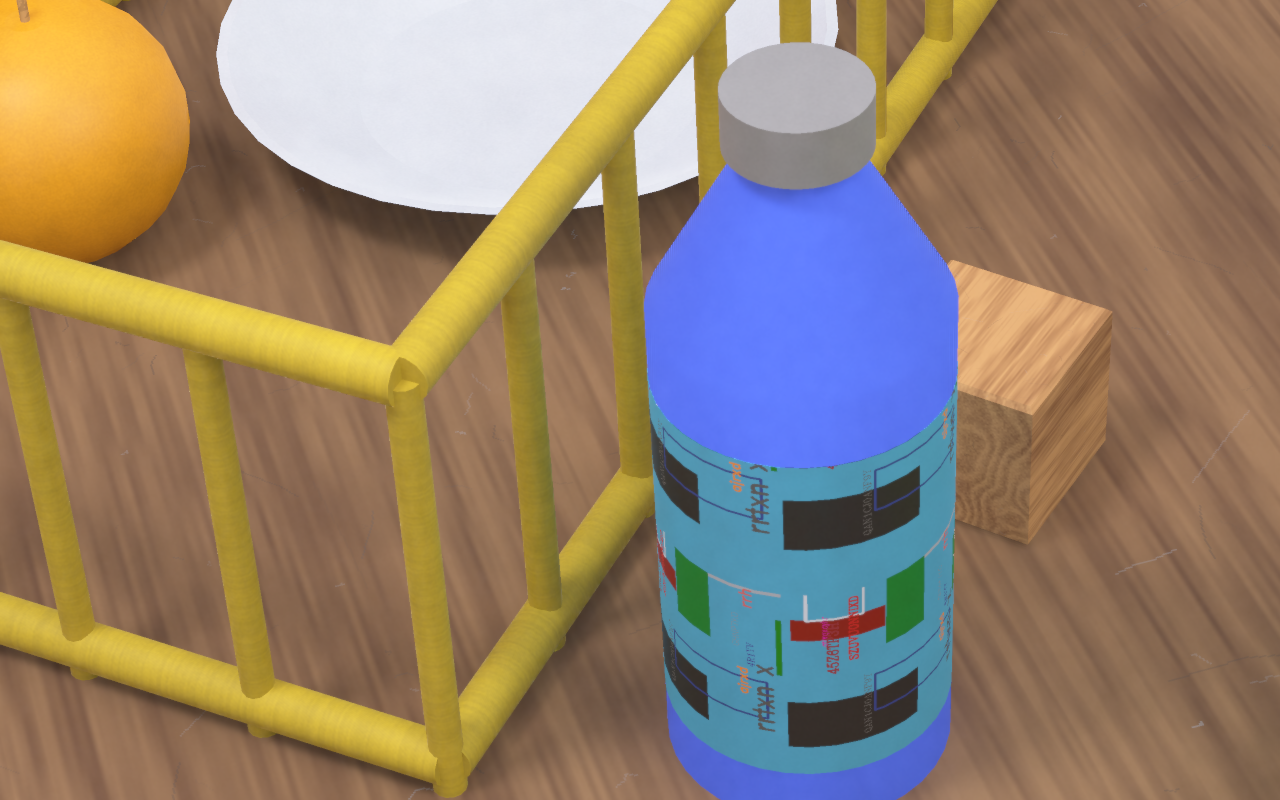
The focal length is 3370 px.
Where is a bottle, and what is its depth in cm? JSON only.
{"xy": [804, 451], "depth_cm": 65.6}
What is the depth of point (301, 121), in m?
0.908
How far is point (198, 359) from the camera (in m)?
0.681
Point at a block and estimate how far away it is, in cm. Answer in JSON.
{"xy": [1024, 399], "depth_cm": 76.3}
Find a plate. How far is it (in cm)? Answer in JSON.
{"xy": [457, 89], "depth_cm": 93.3}
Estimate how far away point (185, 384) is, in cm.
84.7
